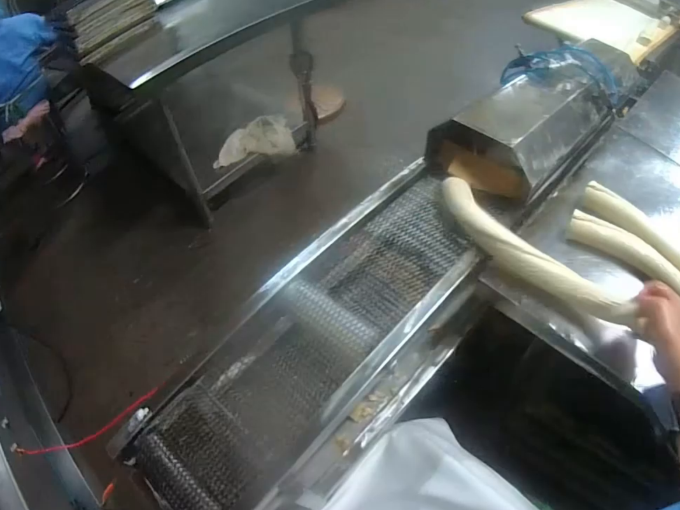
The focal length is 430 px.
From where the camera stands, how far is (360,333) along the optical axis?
58.2 centimetres

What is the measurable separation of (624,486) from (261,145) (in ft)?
5.796

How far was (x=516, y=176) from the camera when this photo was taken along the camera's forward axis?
655 millimetres

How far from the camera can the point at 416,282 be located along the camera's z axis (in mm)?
627

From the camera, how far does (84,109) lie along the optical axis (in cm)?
209.6

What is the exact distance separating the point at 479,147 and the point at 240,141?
4.576ft

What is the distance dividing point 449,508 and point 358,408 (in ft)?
0.788

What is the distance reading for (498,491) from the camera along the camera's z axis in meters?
0.460

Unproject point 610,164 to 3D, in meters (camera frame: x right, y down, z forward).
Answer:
(0.546, -0.207, 0.753)

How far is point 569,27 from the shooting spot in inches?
46.38

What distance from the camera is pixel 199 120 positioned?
2002 millimetres

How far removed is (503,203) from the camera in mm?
682

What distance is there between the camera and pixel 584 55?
2.808 feet

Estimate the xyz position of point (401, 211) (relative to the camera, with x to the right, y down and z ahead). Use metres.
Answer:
(0.104, -0.074, 0.734)

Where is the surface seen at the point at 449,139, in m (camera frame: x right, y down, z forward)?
(0.184, -0.206, 0.722)
